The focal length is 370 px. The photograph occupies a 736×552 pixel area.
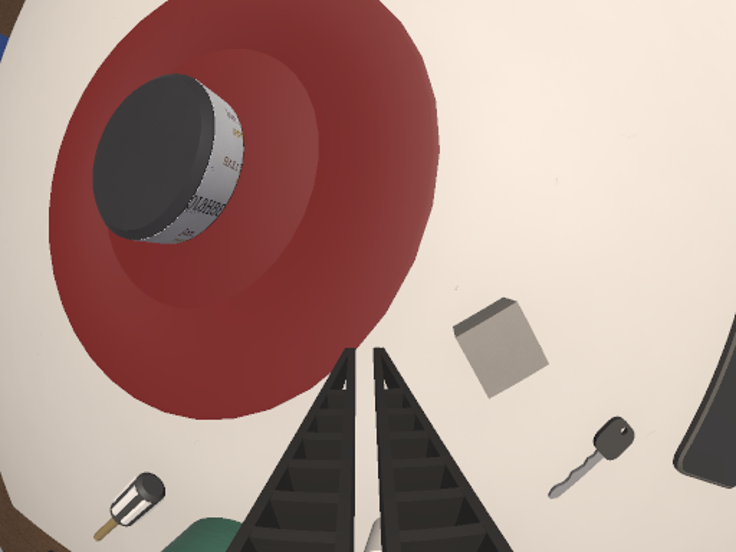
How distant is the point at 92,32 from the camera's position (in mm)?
211

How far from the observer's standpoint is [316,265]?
15.5 centimetres

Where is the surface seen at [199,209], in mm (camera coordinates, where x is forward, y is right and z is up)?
(150, -75, 30)

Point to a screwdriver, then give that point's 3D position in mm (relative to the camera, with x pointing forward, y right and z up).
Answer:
(134, 502), at (167, -148, -143)

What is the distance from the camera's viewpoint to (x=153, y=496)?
6.67 inches

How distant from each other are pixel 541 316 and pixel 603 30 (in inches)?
6.19

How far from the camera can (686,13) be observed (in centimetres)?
12.2

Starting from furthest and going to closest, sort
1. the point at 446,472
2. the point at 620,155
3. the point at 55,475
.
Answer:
the point at 55,475, the point at 620,155, the point at 446,472

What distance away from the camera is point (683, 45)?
4.90 inches

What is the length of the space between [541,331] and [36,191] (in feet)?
1.246

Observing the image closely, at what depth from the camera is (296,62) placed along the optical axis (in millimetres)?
162

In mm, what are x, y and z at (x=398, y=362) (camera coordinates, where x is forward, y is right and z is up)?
(158, 14, -38)

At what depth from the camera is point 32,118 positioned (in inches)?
8.92

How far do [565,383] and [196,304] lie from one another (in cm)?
18.3

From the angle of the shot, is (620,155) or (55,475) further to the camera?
(55,475)

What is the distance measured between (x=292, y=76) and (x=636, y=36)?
0.190 metres

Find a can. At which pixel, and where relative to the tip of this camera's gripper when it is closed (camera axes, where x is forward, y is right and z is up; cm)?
[167, 161], offset (1.8, -8.7, 7.6)

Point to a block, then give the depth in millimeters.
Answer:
(500, 345), 121 millimeters

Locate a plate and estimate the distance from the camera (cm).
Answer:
[285,214], 16.4 cm

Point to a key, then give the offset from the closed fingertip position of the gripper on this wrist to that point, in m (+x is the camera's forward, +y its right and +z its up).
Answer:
[605,449], offset (0.014, 0.114, -0.056)

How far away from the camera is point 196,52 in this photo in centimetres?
17.7

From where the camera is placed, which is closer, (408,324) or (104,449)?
(408,324)
